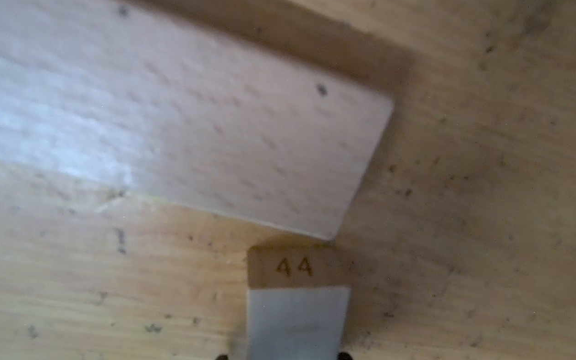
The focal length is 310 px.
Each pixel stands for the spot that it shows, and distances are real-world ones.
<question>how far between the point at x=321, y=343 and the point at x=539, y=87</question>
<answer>73 millimeters</answer>
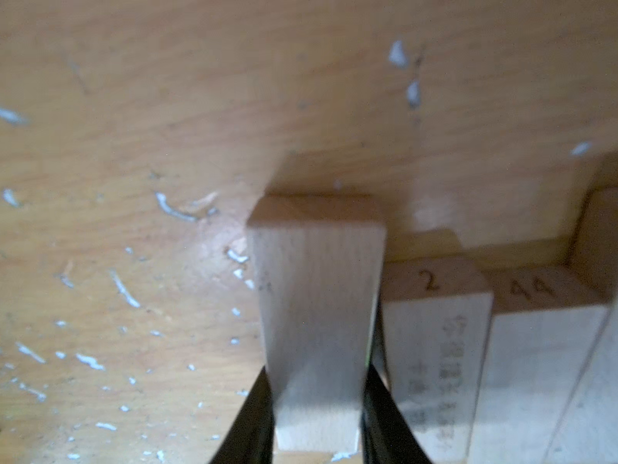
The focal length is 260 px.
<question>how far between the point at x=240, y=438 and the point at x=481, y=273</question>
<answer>69 millimeters</answer>
